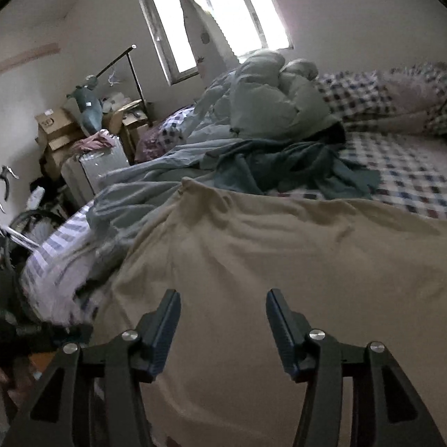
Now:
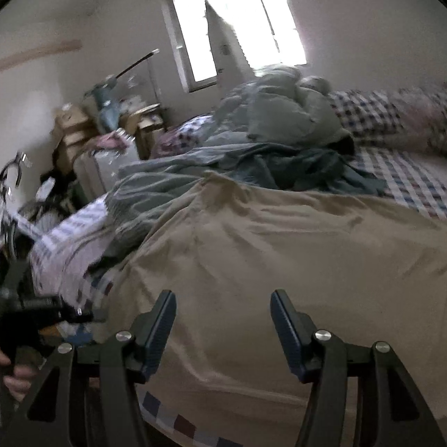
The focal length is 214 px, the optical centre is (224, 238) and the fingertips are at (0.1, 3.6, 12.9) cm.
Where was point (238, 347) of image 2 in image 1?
[214, 383]
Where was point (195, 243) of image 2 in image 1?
[172, 266]
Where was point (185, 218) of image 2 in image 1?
[161, 236]
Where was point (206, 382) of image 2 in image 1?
[186, 413]
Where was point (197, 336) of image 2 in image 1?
[175, 370]
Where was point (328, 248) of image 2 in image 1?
[312, 271]
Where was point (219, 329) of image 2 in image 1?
[196, 364]
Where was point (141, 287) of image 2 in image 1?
[123, 314]
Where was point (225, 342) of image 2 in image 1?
[202, 377]
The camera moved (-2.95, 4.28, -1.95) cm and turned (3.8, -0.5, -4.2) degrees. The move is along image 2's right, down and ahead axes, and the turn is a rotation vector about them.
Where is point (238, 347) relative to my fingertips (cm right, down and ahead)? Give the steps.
Same point in image 1: (214, 383)
Lens distortion: too large to triangulate
Estimated depth ≈ 16.7 cm
Right of the camera ≈ 1.2 cm
Down from the camera ≈ 9.4 cm
Offset = (right, down, depth) - fingertips = (1.2, 9.4, 16.7) - (0.1, 3.6, 12.9) = (1.1, 5.8, 3.8) cm
If I closed now, would that point be between the fingertips? no
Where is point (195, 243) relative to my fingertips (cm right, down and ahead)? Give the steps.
Same point in image 1: (172, 266)
Lens distortion: small
Corrected for the turn = (172, 266) rotated by (-3.8, 0.5, 4.2) degrees = (171, 277)
Shift in y = 277 - 243 = 34 px
Pixels from centre = 277 - 238 = 39 px
Depth = (focal length · move down - pixels from centre · move ahead) / shift = (214 · 4.28 - 39 · (-1.95)) / 34 = (915.92 - (-76.05)) / 34 = 991.97 / 34 = 29.2 cm
Right of the camera = (x - centre x) · depth / focal length = (195 - 224) · 29.2 / 214 = -4.0 cm
Down from the camera = (y - centre y) · depth / focal length = (243 - 238) · 29.2 / 214 = 0.7 cm
Offset = (right, down, depth) - fingertips = (-4.0, 0.7, 29.2) - (0.1, 3.6, 12.9) = (-4.1, -2.9, 16.3) cm
If I closed now, would that point be between the fingertips? no
